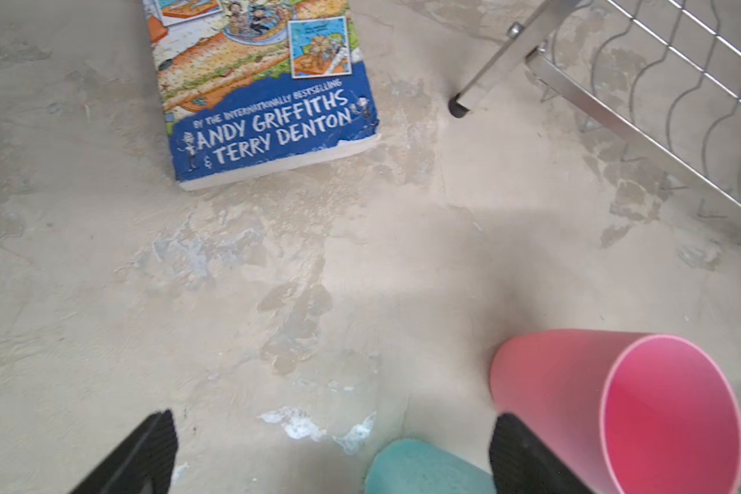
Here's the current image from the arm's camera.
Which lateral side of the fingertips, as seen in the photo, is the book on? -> Left
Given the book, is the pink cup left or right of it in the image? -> Right
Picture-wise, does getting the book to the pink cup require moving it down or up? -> Down
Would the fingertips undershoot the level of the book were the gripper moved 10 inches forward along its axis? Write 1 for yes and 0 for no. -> 0
